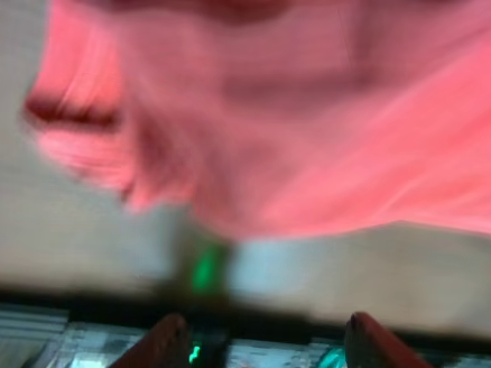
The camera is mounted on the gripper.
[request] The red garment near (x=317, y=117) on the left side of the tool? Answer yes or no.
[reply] no
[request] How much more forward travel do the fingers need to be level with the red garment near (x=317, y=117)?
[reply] 9.6 cm
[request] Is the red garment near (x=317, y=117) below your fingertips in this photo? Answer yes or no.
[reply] no
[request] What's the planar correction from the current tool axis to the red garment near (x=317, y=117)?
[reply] right: 2.4 cm, then up: 3.4 cm
